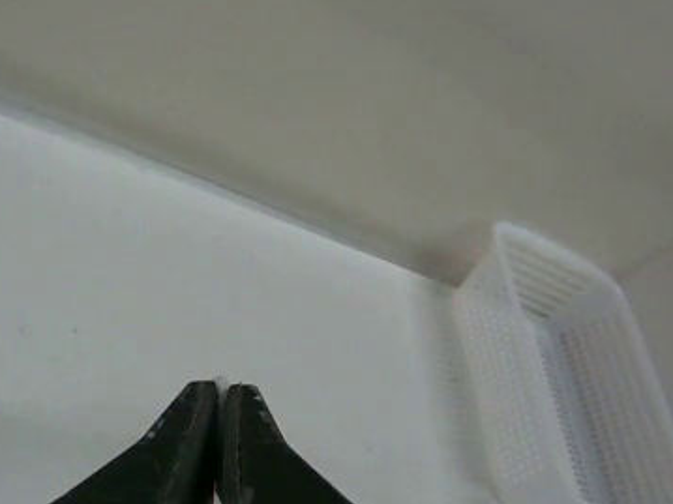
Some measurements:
- At what distance from the camera does the point at x=424, y=120 appear in centimeters? A rough figure will do.
= 74
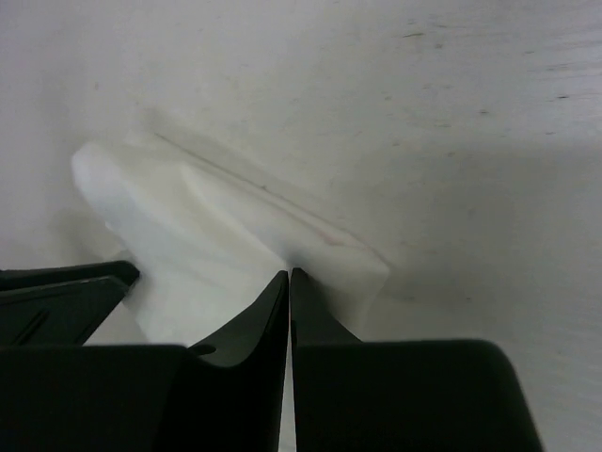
- At what distance from the camera does the point at x=18, y=102 appear in centimeters? A rough figure will do.
= 36
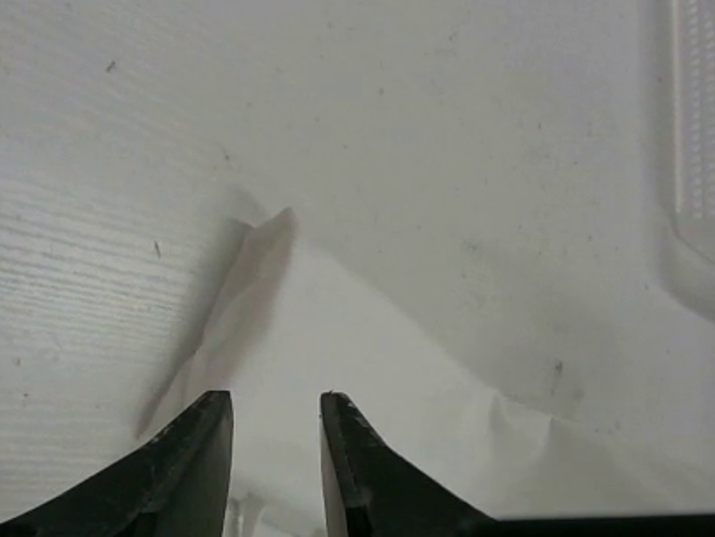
- At what distance from the camera does the point at x=279, y=140 appear in centimeters? A rough figure will do.
= 29
